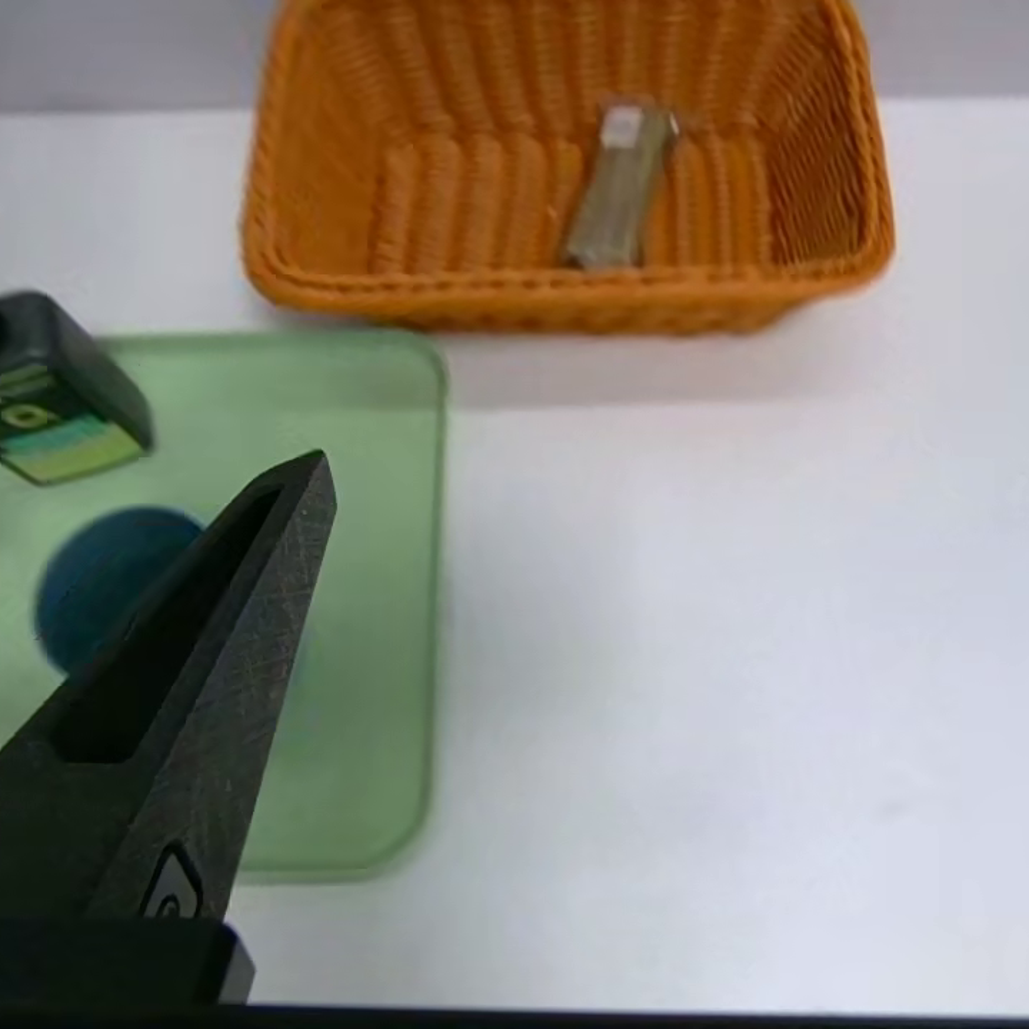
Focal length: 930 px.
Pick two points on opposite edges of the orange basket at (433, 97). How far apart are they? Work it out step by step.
Physical size ~ 29.5 cm
Opposite edges: (252, 167), (885, 167)
Size in the image = 885 - 252 = 633 px
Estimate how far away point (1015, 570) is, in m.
0.453
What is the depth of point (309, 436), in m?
0.476
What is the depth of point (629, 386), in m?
0.492
